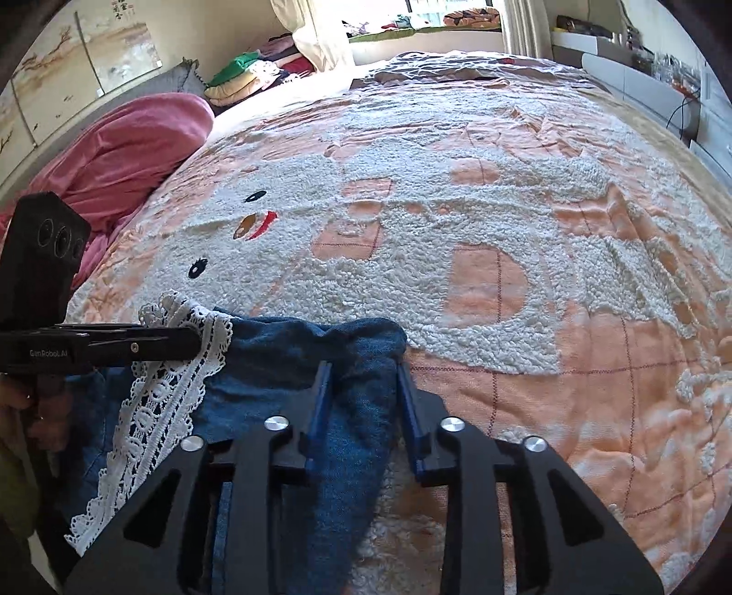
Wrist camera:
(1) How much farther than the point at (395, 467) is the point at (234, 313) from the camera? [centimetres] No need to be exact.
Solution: 8cm.
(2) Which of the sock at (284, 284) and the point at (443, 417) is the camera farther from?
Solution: No sock in this image.
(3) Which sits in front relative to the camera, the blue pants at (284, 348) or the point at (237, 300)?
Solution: The blue pants at (284, 348).
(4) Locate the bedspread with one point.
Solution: (503, 206)
